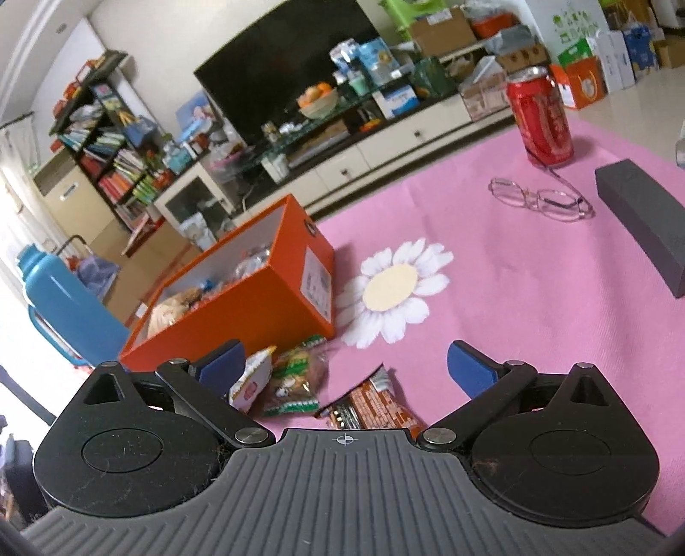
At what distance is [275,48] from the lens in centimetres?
142.9

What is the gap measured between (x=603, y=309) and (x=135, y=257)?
5.959 feet

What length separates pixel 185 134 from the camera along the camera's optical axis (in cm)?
186.6

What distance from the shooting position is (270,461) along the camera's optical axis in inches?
1.90

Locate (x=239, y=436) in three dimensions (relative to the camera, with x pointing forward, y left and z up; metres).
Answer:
(0.056, 0.023, -0.035)

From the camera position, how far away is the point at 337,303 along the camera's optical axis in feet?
1.151

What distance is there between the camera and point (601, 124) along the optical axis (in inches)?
37.98

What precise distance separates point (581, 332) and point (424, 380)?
12.0cm

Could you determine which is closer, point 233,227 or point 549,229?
point 549,229

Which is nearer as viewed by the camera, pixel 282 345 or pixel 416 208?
pixel 282 345

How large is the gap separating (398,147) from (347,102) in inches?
13.86

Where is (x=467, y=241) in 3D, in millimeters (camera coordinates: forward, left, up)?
(308, -119, 26)

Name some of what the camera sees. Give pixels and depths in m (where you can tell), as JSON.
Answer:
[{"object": "white-and-yellow bag", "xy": [253, 383], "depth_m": 0.258}, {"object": "green-trimmed cookie pack", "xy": [296, 381], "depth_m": 0.260}, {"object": "dark grey case", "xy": [647, 223]}]

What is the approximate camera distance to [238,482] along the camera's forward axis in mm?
42

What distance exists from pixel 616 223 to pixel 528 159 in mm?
175

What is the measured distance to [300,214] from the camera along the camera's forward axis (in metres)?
0.388

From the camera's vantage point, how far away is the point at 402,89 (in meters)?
1.333

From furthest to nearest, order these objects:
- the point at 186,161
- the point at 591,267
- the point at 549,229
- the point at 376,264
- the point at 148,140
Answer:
the point at 148,140
the point at 186,161
the point at 376,264
the point at 549,229
the point at 591,267
